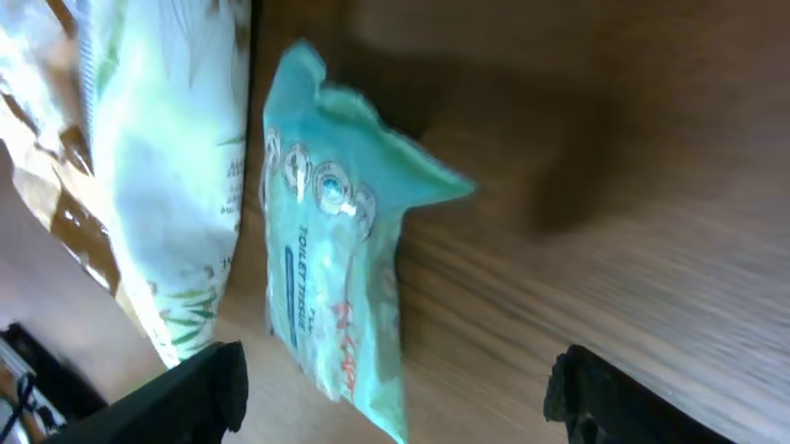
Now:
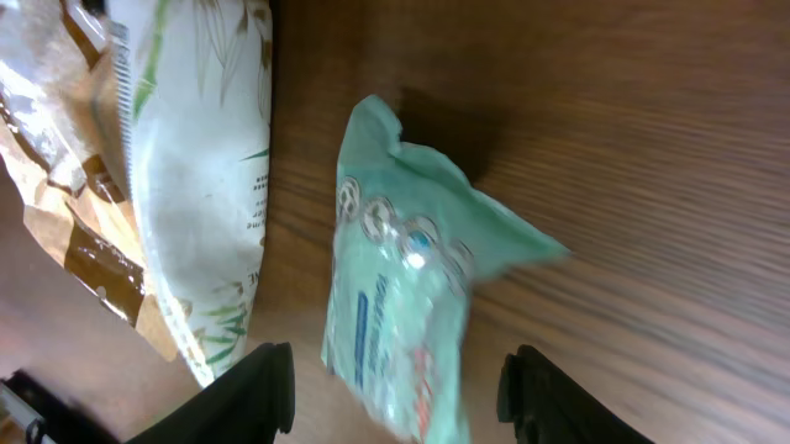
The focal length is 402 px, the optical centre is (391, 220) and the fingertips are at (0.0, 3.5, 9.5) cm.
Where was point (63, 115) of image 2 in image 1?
[42, 83]
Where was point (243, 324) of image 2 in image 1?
[212, 308]
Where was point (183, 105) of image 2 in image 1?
[147, 87]
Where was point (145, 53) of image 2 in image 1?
[107, 32]
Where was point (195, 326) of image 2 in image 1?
[160, 307]
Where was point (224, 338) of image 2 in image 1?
[189, 321]
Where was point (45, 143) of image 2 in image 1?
[32, 107]
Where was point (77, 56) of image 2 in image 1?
[55, 24]
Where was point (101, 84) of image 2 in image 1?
[77, 55]
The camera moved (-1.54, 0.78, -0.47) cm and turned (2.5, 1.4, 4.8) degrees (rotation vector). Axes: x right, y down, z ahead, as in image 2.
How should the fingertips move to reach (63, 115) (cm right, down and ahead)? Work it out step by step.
Same point in image 1: (42, 83)
Lens distortion: small
Corrected for the turn = (42, 83) rotated by (-2.5, -1.4, -4.8) degrees = (19, 130)
Parallax in x = 19 - 63 = -44 px
Pixels from centre = 19 - 391 = -372 px
Depth = (focal length * move right - pixels from centre * move ahead) / parallax = (402 * (-1.54) - (-372) * (-0.47)) / (-44) = (-619.08 - 174.84) / (-44) = -793.92 / (-44) = 18.0 cm
Right of the camera: about -14.9 cm
Down from the camera: about -4.8 cm
From the fingertips = (right, down, depth) - fingertips = (-14.9, -4.8, 18.0) - (0.0, 3.5, 9.5) = (-14.9, -8.3, 8.5) cm
Between the fingers? no
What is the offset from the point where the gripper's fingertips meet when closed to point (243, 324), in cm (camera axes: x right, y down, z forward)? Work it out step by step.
Same point in image 1: (212, 308)
Lens distortion: small
Corrected for the turn = (212, 308) rotated by (-2.5, -1.4, -4.8) degrees = (207, 343)
Parallax in x = 207 - 243 = -36 px
Pixels from centre = 207 - 391 = -184 px
Depth = (focal length * move right - pixels from centre * move ahead) / parallax = (402 * (-1.54) - (-184) * (-0.47)) / (-36) = (-619.08 - 86.48) / (-36) = -705.56 / (-36) = 19.6 cm
Right of the camera = (x - centre x) * depth / focal length = (243 - 391) * 19.6 / 402 = -7.2 cm
Down from the camera = (y - centre y) * depth / focal length = (324 - 220) * 19.6 / 402 = 5.1 cm
From the fingertips = (right, down, depth) - fingertips = (-7.2, 5.1, 19.6) - (0.0, 3.5, 9.5) = (-7.2, 1.6, 10.1) cm
Between the fingers? no
